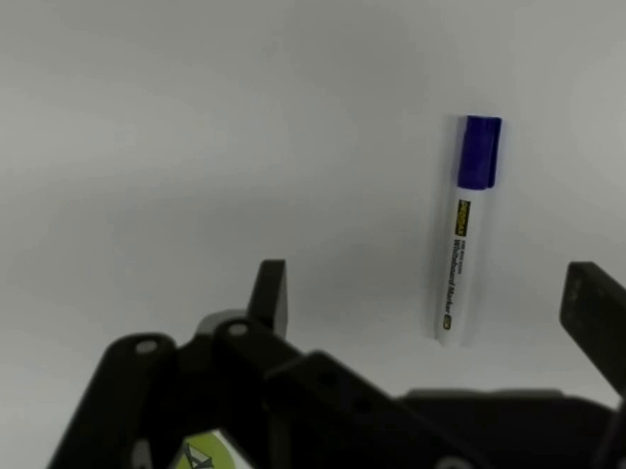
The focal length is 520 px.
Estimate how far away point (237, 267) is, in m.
0.30
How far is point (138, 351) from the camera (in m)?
0.10
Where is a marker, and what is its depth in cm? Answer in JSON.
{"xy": [477, 168], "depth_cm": 27.2}
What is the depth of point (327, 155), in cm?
28.3
